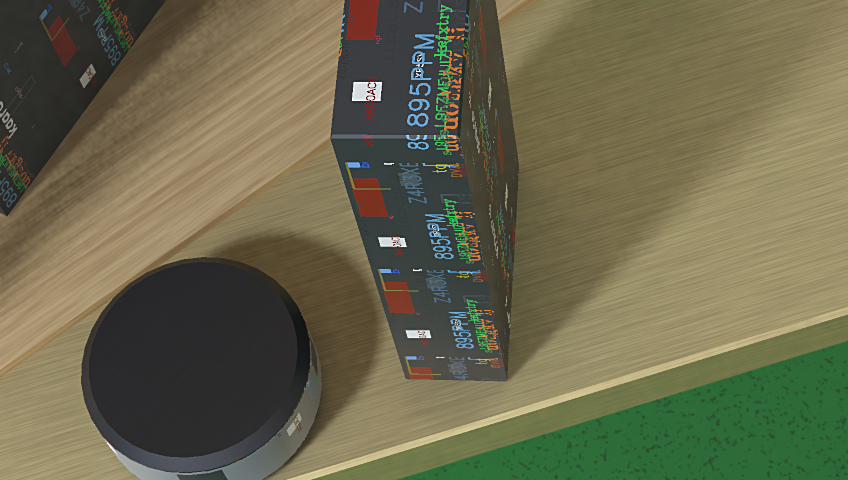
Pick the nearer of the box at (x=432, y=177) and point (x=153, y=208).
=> The box at (x=432, y=177)
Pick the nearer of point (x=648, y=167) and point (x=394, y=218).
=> Point (x=394, y=218)
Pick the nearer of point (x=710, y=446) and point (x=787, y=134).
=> Point (x=787, y=134)
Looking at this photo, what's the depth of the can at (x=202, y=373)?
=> About 70.9 cm
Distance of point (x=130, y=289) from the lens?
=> About 72.7 cm
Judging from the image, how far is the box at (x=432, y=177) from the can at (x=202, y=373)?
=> About 15.9 cm
